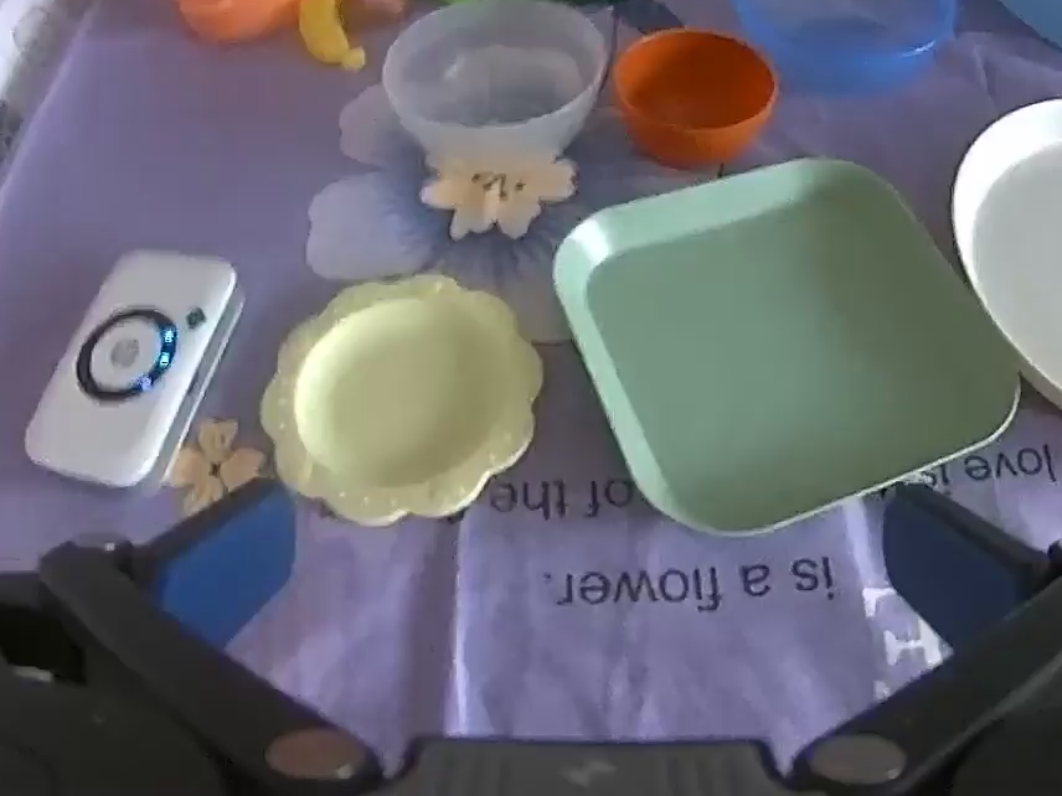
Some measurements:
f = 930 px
Return the name of the smaller real object: the square green plate at (785,350) or the small yellow scalloped plate at (400,401).
the small yellow scalloped plate
Which direction, right or left, would a robot push the small yellow scalloped plate at (400,401) to get it to the square green plate at (785,350)?
right
Horizontally, relative to the orange bowl at (696,93), is the small yellow scalloped plate at (400,401) left or right in the picture?
left
On the screen, which way vertically is the small yellow scalloped plate at (400,401) from the orange bowl at (696,93)? Up or down?
down
